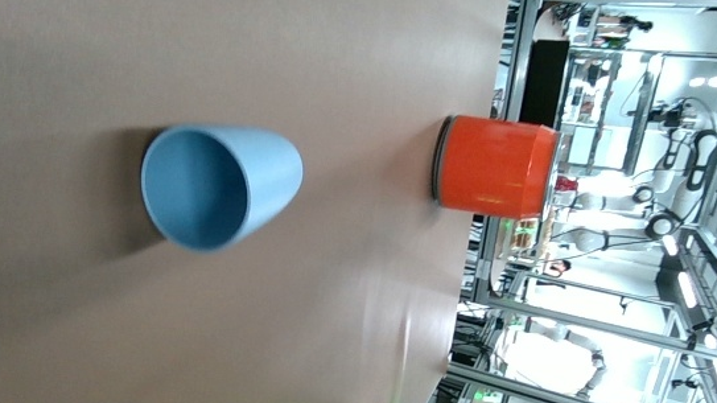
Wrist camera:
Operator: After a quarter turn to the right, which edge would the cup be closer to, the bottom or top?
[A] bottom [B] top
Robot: [B]
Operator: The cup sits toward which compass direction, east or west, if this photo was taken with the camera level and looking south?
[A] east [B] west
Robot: [A]
